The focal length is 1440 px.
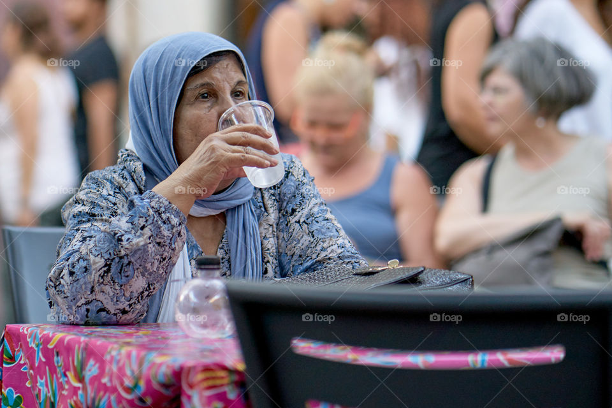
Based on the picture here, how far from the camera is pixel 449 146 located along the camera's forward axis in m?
6.92

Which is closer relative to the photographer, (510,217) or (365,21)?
(510,217)

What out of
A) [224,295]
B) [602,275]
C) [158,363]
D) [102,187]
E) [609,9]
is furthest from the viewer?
[609,9]

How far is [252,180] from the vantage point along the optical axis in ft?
11.0

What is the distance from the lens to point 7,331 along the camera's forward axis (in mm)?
2811

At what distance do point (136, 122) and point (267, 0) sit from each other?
625 cm

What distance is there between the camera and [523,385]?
148cm

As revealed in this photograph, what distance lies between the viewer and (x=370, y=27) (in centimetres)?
809

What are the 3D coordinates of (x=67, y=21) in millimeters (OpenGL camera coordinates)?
(-1642, 1252, -9898)

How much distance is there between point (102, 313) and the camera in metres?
2.86

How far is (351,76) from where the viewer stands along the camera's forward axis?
6406mm

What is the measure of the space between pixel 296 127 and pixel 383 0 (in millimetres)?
1711

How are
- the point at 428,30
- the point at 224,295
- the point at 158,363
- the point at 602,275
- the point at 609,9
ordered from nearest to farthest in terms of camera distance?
1. the point at 158,363
2. the point at 224,295
3. the point at 602,275
4. the point at 609,9
5. the point at 428,30

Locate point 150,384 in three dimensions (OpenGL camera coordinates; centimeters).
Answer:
(-20, -24, -190)

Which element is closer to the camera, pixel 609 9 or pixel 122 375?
pixel 122 375

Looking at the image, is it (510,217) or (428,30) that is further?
(428,30)

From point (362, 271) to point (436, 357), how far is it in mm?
1370

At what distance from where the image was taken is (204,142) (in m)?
3.18

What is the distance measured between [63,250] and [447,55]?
4.18m

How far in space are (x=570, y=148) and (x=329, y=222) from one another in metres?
2.68

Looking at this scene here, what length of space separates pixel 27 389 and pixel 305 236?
42.5 inches

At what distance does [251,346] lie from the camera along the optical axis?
5.12ft

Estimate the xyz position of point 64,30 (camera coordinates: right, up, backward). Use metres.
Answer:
(-1.80, 1.28, -10.68)
